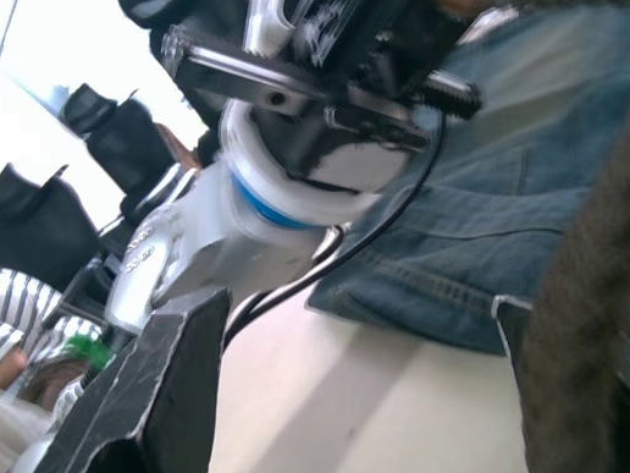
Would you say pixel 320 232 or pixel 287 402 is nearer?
pixel 320 232

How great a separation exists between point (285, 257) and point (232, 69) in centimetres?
8.9

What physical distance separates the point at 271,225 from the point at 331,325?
0.612 ft

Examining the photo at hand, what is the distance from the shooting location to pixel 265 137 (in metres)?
0.158

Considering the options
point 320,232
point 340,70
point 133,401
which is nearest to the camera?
point 133,401

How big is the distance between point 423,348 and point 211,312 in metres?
0.213

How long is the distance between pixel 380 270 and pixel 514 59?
23.7cm

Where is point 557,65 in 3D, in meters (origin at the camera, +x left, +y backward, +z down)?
(-0.183, -0.355, -0.129)

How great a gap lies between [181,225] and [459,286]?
142 mm

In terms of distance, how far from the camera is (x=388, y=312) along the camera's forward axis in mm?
289

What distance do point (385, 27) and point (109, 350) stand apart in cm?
18.7

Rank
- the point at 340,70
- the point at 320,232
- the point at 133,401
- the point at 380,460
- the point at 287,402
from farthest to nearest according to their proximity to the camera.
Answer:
1. the point at 287,402
2. the point at 380,460
3. the point at 320,232
4. the point at 340,70
5. the point at 133,401

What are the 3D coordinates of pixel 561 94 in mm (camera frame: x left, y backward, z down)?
(-171, -326, -98)

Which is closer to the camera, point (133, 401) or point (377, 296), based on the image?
point (133, 401)

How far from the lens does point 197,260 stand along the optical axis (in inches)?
7.98

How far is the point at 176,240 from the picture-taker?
217 mm

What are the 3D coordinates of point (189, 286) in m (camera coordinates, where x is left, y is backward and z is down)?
(0.055, -0.212, 0.022)

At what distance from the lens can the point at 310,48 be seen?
0.444 ft

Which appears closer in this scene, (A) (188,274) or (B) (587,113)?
(A) (188,274)

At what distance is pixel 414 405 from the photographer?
0.257 metres

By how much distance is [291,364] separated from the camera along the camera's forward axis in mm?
358

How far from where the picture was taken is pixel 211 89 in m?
0.125

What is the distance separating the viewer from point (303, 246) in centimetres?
19.1
